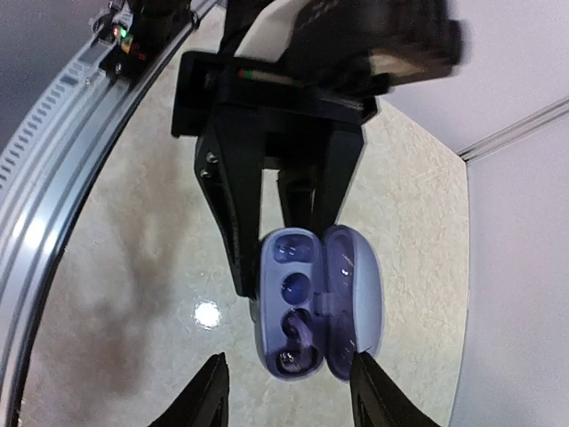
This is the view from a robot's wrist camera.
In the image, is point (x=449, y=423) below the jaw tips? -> Yes.
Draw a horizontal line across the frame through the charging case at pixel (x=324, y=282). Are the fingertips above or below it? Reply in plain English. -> The fingertips appear below the charging case at pixel (x=324, y=282) in the frame.
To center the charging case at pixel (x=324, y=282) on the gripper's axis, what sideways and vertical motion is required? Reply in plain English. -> 15 millimeters to the right and 10 millimeters up, then it's aligned.
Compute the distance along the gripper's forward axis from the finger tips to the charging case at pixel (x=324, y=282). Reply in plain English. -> Estimated 35 millimeters.
